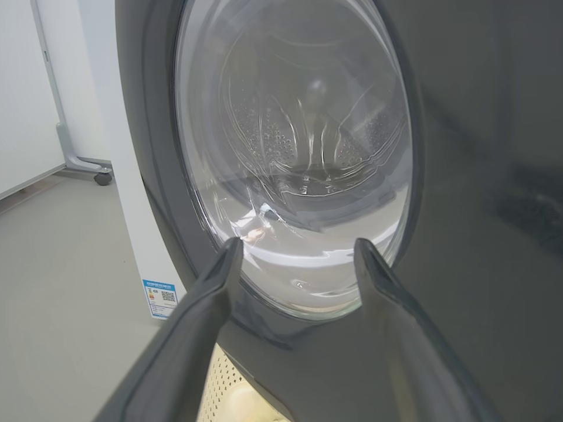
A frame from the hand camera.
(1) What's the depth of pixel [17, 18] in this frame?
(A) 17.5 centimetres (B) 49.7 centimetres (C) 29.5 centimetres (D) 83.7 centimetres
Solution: D
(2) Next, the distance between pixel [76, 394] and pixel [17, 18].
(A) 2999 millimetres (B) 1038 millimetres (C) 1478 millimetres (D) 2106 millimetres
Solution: B
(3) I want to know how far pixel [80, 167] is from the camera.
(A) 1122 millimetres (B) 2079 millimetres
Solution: A
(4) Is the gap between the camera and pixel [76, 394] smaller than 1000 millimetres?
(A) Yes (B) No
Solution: A
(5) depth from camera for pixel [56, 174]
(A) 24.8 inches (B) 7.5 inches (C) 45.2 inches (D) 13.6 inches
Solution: C
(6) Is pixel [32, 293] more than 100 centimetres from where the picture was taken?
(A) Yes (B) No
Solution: B
